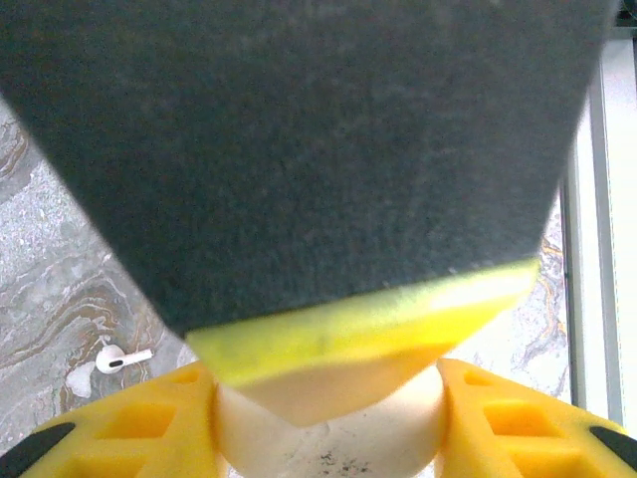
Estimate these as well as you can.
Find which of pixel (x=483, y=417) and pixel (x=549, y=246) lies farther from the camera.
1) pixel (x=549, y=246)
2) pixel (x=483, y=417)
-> 1
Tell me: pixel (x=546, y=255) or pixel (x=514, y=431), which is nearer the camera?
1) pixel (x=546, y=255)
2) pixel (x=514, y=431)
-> 2
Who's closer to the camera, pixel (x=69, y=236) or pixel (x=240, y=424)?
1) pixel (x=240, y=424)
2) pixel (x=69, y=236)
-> 1
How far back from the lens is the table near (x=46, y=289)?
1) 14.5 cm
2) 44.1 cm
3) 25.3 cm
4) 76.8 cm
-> 3
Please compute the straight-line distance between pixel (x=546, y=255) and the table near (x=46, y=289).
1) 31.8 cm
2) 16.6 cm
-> 1
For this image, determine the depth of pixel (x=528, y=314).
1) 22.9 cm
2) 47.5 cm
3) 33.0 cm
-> 1
